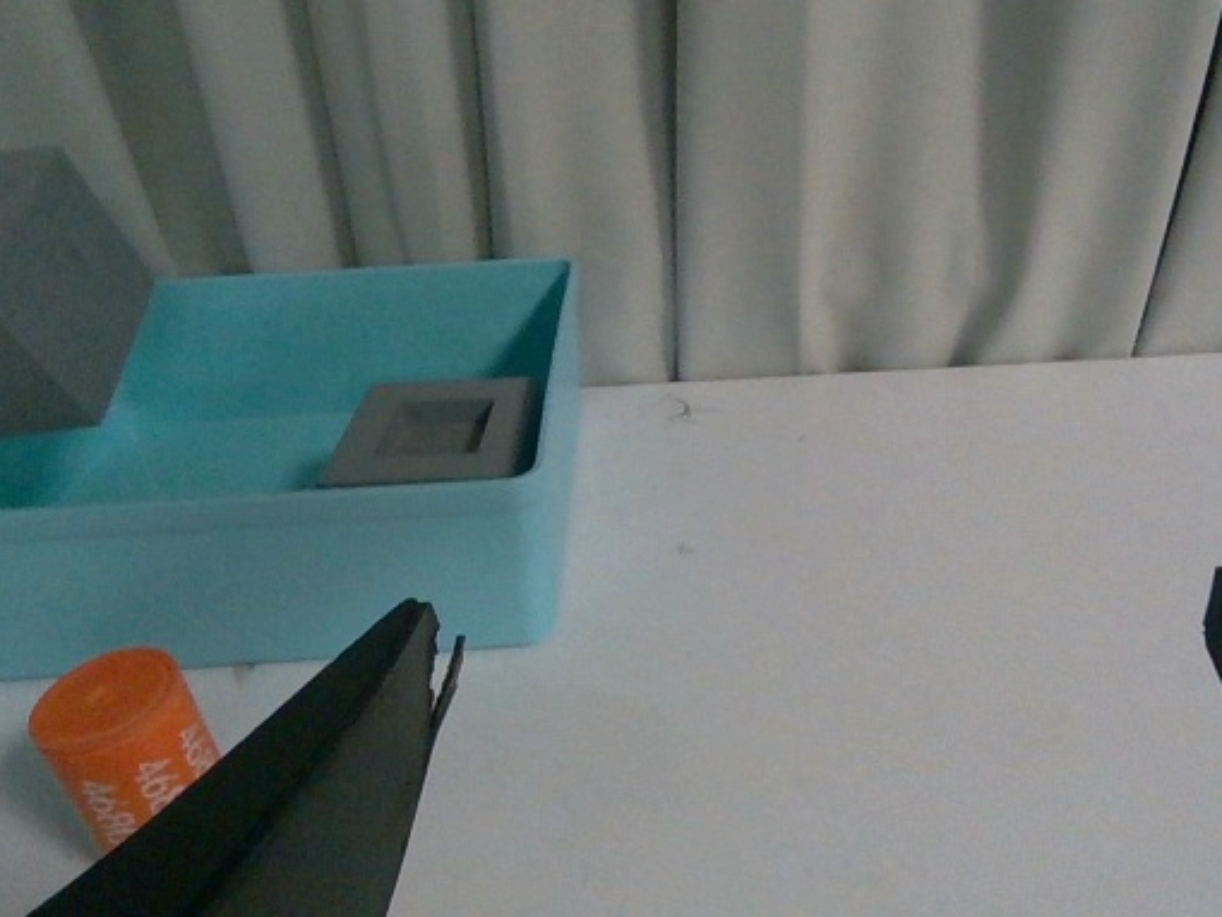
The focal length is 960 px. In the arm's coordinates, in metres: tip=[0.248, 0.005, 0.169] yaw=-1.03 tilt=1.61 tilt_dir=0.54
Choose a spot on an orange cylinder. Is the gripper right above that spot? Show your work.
Orange cylinder: at (116, 728)
Going straight down, the gripper lands: below the image
Offset right in the image ≈ -0.211 m
Offset up in the image ≈ 0.146 m
Image right, in the arm's axes = (cos(yaw), sin(yaw)) = (cos(-1.03), sin(-1.03)) = (0.515, -0.857)
Image up, in the arm's axes = (-sin(yaw), cos(yaw)) = (0.857, 0.515)
Move = offset right × image right + offset up × image up = -0.211 × (0.515, -0.857) + 0.146 × (0.857, 0.515) = (0.016, 0.256) m
New position = tip + move = (0.248, 0.005) + (0.016, 0.256) = (0.264, 0.261) m
Distance to move = √(0.016² + 0.256²) = 0.256 m
Lined up (within 0.02 m)? 0.256 ≥ 0.02, so no
